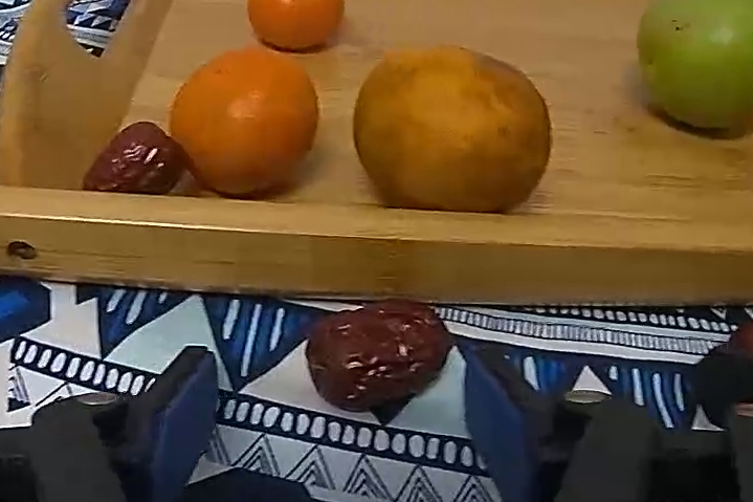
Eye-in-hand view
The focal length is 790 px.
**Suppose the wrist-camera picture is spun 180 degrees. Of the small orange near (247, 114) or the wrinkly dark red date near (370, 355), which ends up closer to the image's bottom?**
the small orange

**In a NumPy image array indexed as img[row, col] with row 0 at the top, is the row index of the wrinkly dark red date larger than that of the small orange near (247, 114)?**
yes

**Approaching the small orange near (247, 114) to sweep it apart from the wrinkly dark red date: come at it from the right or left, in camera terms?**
right

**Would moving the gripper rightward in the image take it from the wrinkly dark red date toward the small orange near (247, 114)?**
no

